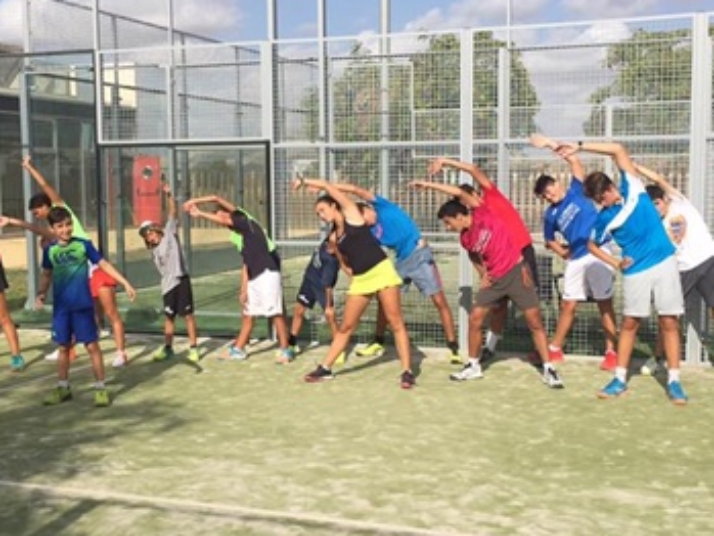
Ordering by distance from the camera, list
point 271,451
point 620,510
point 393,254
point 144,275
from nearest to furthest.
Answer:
point 620,510 < point 271,451 < point 393,254 < point 144,275

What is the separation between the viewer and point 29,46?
12926 millimetres

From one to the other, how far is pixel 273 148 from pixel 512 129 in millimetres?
2579

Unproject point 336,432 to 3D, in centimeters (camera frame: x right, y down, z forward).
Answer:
(-14, 116, 674)

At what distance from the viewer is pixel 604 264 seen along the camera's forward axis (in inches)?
338

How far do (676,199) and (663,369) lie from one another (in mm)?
1558

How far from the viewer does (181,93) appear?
14.4 metres

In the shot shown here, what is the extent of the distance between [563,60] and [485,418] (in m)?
3.78

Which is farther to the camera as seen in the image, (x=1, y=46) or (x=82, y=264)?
(x=1, y=46)

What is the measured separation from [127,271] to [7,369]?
410 centimetres

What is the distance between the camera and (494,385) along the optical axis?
325 inches

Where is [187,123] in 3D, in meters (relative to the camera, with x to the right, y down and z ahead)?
(-2.46, -2.09, 13.81)

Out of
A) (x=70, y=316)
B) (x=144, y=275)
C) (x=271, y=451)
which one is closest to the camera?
(x=271, y=451)

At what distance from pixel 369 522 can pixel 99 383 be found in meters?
3.52

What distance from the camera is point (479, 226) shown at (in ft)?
27.7

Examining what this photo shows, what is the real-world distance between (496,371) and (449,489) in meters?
3.54

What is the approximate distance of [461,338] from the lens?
31.8 feet

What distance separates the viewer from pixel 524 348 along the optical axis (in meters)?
10.0

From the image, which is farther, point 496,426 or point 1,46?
point 1,46

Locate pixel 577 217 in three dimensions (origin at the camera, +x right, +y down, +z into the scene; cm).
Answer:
(203, -46, 883)

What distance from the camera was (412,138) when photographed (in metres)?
10.1

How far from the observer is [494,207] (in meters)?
8.52

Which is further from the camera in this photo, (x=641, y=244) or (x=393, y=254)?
(x=393, y=254)
